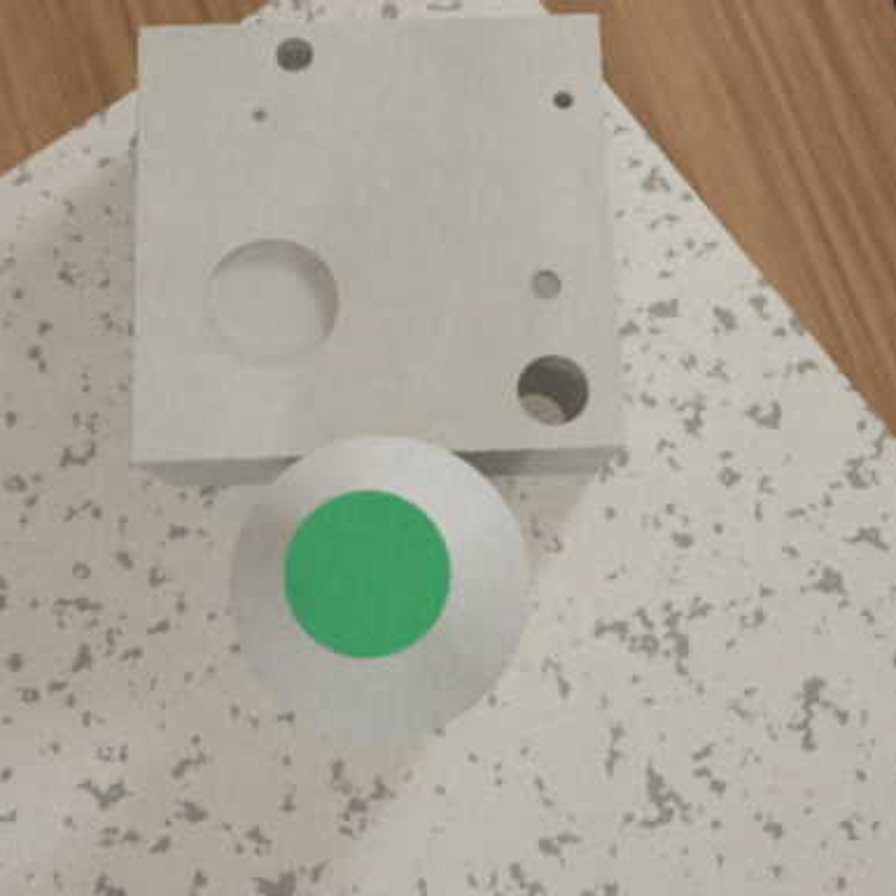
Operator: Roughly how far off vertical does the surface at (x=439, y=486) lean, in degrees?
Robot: 33 degrees
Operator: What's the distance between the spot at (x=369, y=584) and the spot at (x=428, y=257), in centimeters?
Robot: 15 cm
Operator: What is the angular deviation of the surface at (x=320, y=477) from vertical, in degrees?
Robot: 33 degrees
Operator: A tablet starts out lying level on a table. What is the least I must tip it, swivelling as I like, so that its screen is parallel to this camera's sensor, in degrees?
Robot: 10 degrees
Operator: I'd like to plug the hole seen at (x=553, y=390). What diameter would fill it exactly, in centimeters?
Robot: 2 cm
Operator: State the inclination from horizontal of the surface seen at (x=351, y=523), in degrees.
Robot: 0 degrees
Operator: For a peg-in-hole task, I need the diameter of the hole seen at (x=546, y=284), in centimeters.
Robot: 1 cm
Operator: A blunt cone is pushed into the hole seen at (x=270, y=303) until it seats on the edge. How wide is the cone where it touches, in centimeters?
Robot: 4 cm
